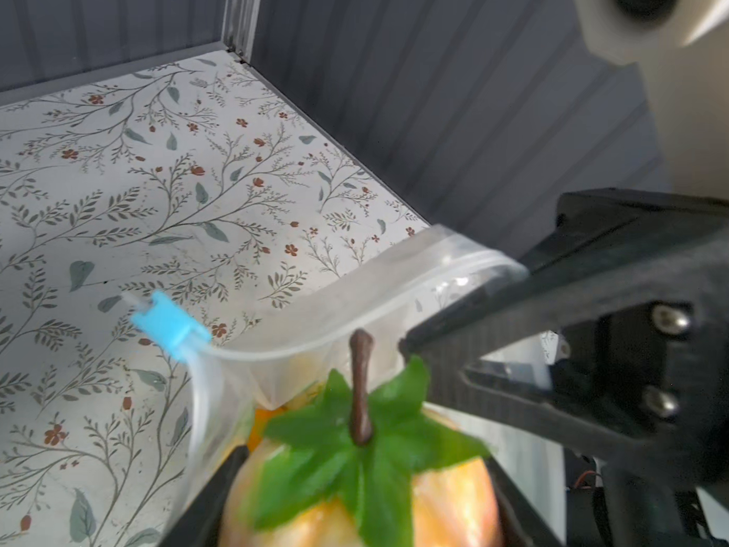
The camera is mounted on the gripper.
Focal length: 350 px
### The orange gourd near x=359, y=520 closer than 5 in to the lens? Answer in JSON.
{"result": true}

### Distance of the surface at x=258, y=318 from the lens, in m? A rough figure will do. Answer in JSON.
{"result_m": 0.38}

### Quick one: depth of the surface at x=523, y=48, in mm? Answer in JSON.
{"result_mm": 435}

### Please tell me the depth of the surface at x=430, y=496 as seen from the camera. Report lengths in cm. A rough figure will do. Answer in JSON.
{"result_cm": 6}

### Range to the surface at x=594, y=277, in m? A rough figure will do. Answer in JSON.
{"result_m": 0.09}

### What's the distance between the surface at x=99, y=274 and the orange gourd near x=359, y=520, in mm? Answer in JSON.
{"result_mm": 370}

